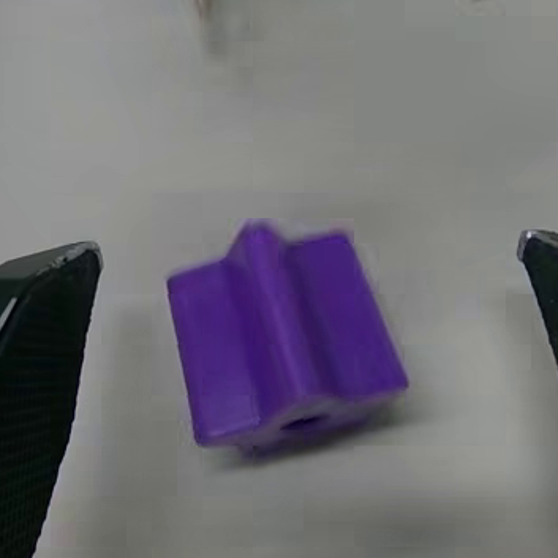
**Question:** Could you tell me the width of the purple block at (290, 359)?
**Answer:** 1.3 in

